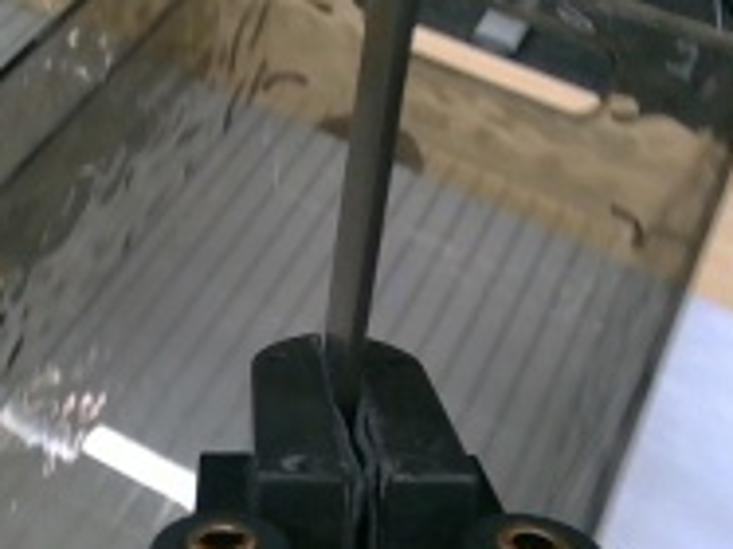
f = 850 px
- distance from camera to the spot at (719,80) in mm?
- ~256 mm
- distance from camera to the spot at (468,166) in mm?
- ~307 mm
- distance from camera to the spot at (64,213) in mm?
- ~229 mm
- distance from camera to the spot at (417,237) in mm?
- ~296 mm
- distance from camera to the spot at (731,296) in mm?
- ~291 mm
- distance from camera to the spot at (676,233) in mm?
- ~242 mm
